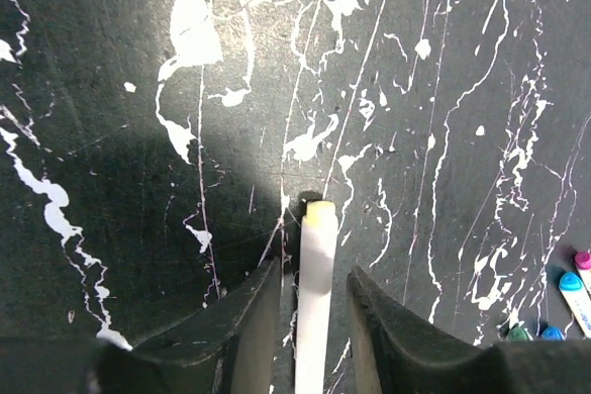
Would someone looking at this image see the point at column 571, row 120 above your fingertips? Yes.
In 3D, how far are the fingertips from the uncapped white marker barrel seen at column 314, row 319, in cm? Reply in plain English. Around 2.3 centimetres to the uncapped white marker barrel seen at column 314, row 319.
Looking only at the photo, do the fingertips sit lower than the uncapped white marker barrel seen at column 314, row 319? No.
